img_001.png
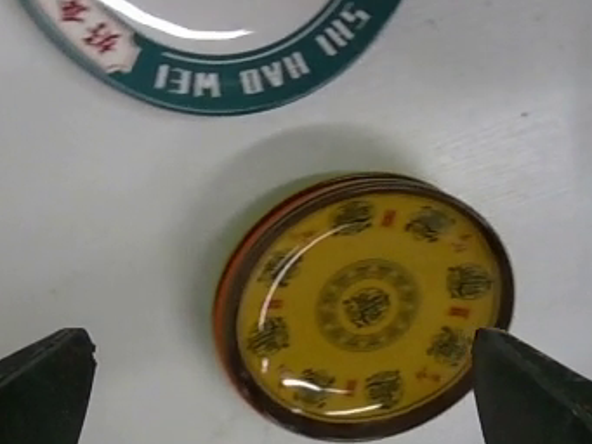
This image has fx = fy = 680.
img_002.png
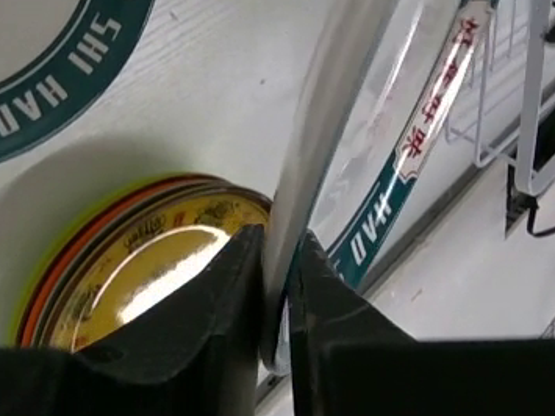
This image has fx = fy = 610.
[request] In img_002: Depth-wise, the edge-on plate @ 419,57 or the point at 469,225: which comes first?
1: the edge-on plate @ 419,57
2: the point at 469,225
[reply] 1
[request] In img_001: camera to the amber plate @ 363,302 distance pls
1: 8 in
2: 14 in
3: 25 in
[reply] 2
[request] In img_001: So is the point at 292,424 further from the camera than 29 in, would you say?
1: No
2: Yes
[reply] 1
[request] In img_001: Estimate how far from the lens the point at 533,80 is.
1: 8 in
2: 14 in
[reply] 2
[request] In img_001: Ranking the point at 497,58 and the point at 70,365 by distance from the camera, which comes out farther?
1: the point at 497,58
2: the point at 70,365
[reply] 1
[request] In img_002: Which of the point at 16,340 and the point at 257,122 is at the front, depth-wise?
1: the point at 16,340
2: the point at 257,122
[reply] 1
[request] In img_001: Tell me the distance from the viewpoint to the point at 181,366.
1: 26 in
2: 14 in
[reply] 2
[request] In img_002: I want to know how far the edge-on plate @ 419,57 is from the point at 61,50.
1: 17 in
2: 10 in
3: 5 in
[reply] 3
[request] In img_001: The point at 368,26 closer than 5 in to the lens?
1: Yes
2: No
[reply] 2
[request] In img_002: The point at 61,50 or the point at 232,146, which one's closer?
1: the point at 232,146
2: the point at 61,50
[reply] 2
